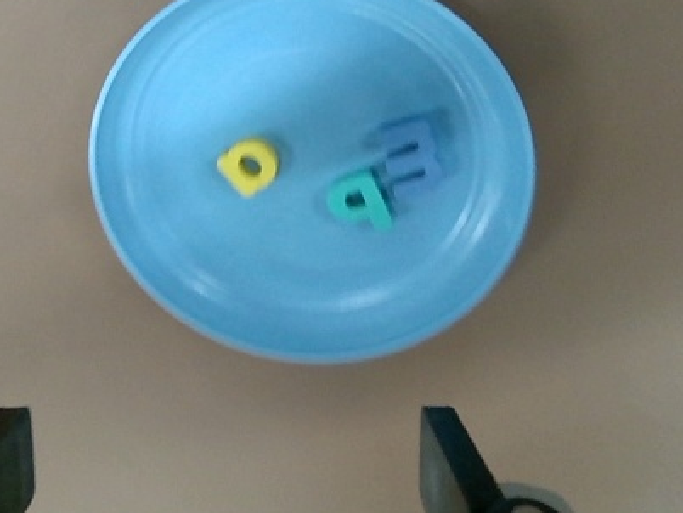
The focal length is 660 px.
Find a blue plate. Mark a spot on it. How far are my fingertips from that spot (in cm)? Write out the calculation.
Where the fingertips would meet: at (228, 421), depth ≈ 16.4 cm
Blue plate: at (301, 58), depth ≈ 28.4 cm
Forward = object depth − fingertip depth = 28.4 − 16.4 = 12.0 cm
Right of the fingertips ≈ 2.4 cm
Down from the fingertips ≈ -11.1 cm
Straight-line distance = √(forward² + right² + down²) = √(12.0² + 2.4² + (-11.1)²) = 16.5 cm
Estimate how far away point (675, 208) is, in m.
0.30
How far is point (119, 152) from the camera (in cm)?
30.4
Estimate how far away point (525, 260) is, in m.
0.32
